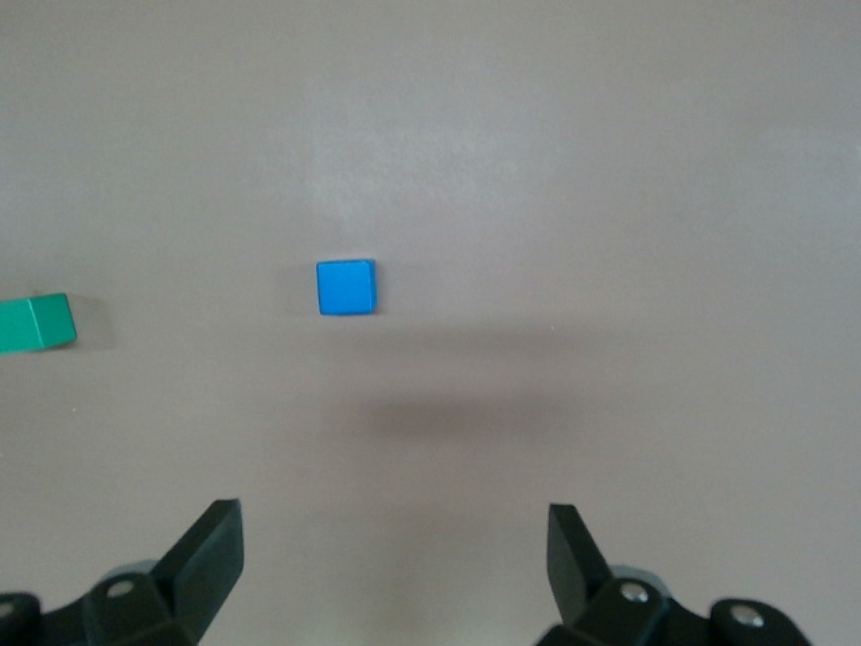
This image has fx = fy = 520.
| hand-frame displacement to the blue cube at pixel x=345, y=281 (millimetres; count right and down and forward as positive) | [-69, -62, 331] |
